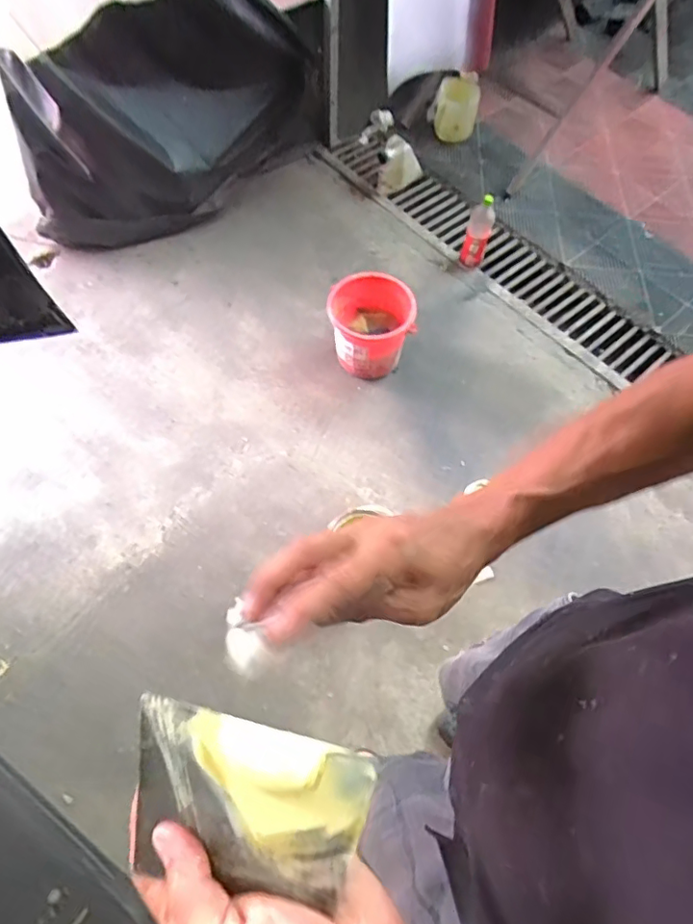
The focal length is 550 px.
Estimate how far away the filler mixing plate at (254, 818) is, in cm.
26.4
